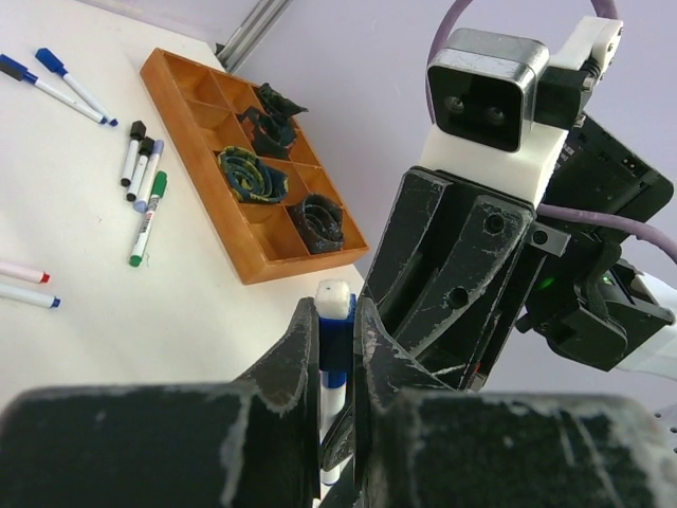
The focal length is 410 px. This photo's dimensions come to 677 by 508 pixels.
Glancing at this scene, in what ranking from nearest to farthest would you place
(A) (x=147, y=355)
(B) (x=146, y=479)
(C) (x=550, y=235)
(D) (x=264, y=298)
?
1. (B) (x=146, y=479)
2. (C) (x=550, y=235)
3. (A) (x=147, y=355)
4. (D) (x=264, y=298)

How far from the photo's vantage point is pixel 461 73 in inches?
6.29

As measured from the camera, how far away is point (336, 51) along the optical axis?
740 millimetres

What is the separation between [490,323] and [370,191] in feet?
1.949

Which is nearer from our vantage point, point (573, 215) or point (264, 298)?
point (573, 215)

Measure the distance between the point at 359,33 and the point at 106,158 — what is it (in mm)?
482

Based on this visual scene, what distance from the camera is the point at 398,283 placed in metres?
0.178

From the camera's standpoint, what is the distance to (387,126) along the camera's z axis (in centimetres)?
72.7

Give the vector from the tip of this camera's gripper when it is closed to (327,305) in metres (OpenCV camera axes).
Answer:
(-0.003, -0.003, -0.021)

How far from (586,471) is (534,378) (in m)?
0.754

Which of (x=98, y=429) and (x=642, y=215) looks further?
(x=642, y=215)

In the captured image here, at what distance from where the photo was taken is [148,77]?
0.565 metres

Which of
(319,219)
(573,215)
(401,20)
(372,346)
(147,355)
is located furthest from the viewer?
(401,20)

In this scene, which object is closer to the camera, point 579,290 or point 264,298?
point 579,290

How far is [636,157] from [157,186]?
45.5 cm

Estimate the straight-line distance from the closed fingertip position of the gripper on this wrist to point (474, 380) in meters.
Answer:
0.093

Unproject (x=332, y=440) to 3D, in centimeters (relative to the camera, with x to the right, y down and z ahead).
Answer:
(-0.5, 7.0, 15.4)

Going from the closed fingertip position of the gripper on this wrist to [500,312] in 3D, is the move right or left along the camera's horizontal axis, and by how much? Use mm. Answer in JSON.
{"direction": "right", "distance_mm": 76}

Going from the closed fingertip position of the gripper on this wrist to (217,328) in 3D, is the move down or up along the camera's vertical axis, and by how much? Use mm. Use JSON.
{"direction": "down", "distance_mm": 62}

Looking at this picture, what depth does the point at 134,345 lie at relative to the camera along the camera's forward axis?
1.203ft

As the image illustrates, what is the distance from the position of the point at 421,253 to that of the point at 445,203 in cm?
2.5

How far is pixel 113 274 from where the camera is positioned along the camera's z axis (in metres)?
0.387

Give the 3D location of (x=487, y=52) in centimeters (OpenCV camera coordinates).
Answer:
(5.5, -7.8, 15.9)

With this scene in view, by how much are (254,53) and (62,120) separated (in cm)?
46.8

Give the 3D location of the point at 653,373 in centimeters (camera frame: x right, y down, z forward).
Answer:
(21.9, 8.5, 29.0)

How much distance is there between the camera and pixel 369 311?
0.412 ft

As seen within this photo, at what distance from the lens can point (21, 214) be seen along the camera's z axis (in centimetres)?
35.3
